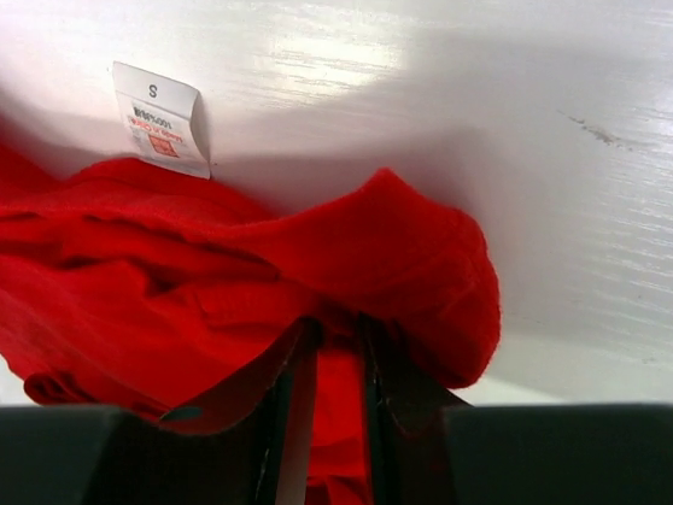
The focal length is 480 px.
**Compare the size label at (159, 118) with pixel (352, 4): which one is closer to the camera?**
pixel (352, 4)

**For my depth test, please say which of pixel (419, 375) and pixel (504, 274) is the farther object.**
pixel (504, 274)

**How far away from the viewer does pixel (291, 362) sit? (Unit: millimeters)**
99

